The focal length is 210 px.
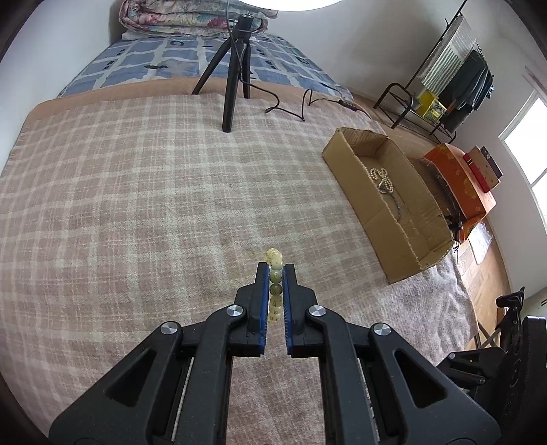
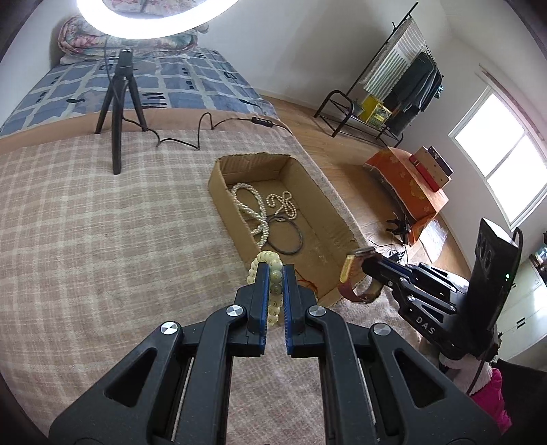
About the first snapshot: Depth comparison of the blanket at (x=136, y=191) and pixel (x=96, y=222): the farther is the blanket at (x=136, y=191).
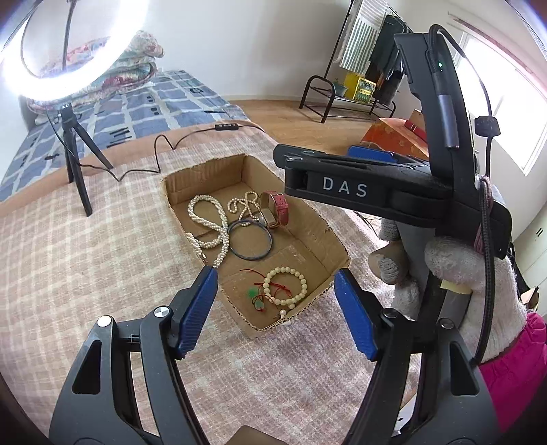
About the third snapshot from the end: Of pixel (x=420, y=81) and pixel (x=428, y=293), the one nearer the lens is pixel (x=428, y=293).
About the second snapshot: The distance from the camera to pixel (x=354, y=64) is 66.3 inches.
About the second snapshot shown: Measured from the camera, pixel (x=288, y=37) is 48.8 inches away.
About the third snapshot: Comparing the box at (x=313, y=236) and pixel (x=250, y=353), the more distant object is the box at (x=313, y=236).
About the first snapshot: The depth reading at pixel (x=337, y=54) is 53.0 inches.
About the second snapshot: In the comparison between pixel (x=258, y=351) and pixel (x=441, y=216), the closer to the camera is pixel (x=258, y=351).
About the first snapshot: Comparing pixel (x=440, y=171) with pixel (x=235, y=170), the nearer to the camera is pixel (x=235, y=170).
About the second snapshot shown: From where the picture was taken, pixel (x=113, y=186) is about 10.1 inches away.
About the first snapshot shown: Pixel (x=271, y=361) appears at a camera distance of 6.8 inches.
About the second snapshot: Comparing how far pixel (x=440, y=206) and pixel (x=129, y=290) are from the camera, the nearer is pixel (x=129, y=290).
